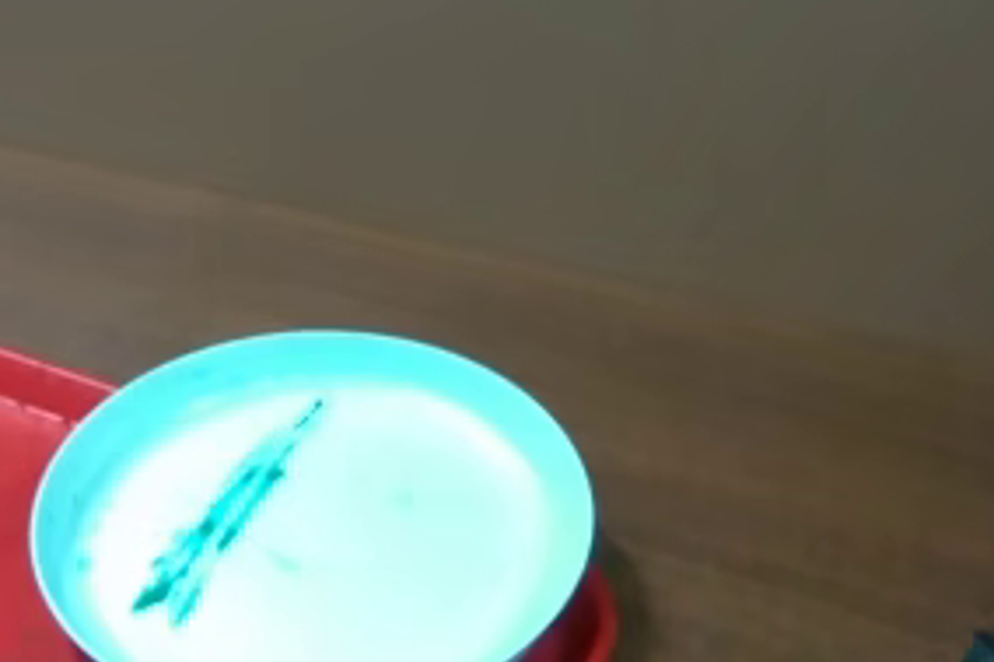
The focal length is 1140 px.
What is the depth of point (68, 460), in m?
0.397
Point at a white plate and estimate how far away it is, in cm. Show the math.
Position in the image: (386, 562)
Edge pixels: (33, 535), (593, 535)
Apparent span = 593 - 33 = 560 px
Physical span ≈ 18.3 cm
Distance = focal length * physical span / apparent span = 1140 * 18.3 / 560 = 37.3 cm
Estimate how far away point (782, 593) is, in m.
0.401
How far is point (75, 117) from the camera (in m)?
0.728
